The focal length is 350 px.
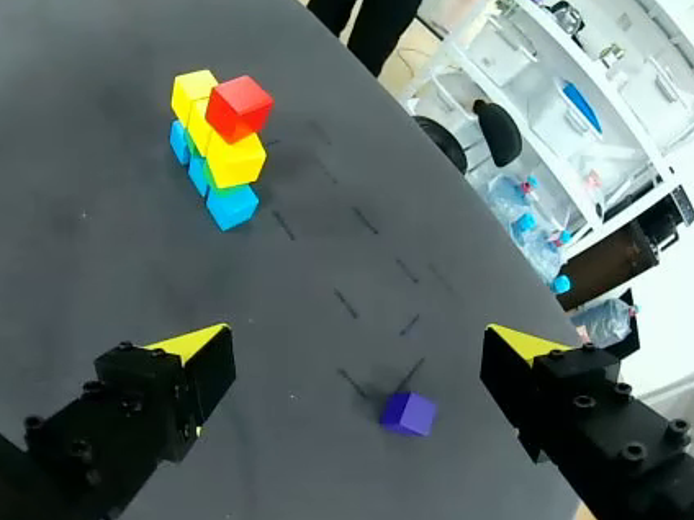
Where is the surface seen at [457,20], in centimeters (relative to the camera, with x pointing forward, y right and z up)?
(256.7, 103.0, 223.9)

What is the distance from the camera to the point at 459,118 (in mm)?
1442

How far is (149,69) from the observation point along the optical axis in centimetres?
30.1

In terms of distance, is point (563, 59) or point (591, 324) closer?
point (563, 59)

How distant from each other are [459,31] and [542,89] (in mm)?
507

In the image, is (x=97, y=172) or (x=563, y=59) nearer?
(x=97, y=172)

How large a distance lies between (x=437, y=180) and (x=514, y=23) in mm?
1545

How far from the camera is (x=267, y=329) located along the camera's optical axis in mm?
265

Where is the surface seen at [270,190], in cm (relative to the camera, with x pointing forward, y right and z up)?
(31.9, -7.3, 6.5)

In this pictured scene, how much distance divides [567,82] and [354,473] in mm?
1770

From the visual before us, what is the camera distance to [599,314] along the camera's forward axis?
1.490m

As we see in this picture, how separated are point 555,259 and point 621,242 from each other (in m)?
0.478

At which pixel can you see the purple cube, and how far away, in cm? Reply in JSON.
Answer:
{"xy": [408, 411], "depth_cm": 25.5}

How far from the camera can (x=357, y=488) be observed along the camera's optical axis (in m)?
0.237

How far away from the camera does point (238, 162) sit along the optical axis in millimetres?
212

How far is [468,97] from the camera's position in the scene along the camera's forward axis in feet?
4.637

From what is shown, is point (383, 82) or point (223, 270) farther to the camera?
point (383, 82)

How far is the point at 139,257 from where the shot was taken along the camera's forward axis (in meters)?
0.236
